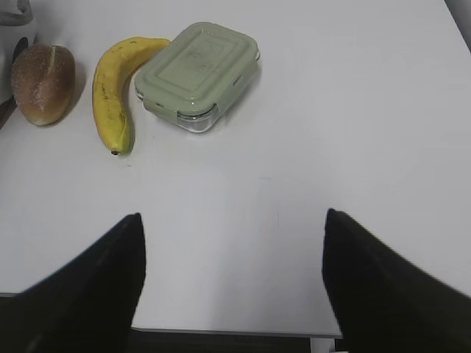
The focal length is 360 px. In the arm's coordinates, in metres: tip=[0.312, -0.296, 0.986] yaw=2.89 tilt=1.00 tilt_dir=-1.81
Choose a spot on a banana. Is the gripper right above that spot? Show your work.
Banana: pixel (128, 54)
Where the gripper would land: (234, 335)
Offset right in the picture ≈ -0.130 m
Offset up in the picture ≈ 0.329 m
Picture right, in the arm's axes = (cos(yaw), sin(yaw)) = (cos(2.89), sin(2.89)) = (-0.969, 0.249)
Picture up, in the arm's axes = (-sin(yaw), cos(yaw)) = (-0.249, -0.969)
Move = offset right * picture right + offset up * picture up = -0.130 * (-0.969, 0.249) + 0.329 * (-0.249, -0.969) = (0.044, -0.351) m
Goal = tip + move = (0.312, -0.296) + (0.044, -0.351) = (0.356, -0.647) m
Distance to move = sqrt(0.044^2 + (-0.351)^2) = 0.354 m
Lined up (within 0.02 m)? 0.354 >= 0.02, so no
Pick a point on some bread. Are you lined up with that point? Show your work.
Bread: pixel (43, 70)
Where the gripper would land: (234, 335)
Offset right in the picture ≈ -0.213 m
Offset up in the picture ≈ 0.275 m
Picture right, in the arm's axes = (cos(yaw), sin(yaw)) = (cos(2.89), sin(2.89)) = (-0.969, 0.249)
Picture up, in the arm's axes = (-sin(yaw), cos(yaw)) = (-0.249, -0.969)
Move = offset right * picture right + offset up * picture up = -0.213 * (-0.969, 0.249) + 0.275 * (-0.249, -0.969) = (0.138, -0.320) m
Goal = tip + move = (0.312, -0.296) + (0.138, -0.320) = (0.450, -0.616) m
Distance to move = sqrt(0.138^2 + (-0.320)^2) = 0.348 m
Lined up (within 0.02 m)? 0.348 >= 0.02, so no
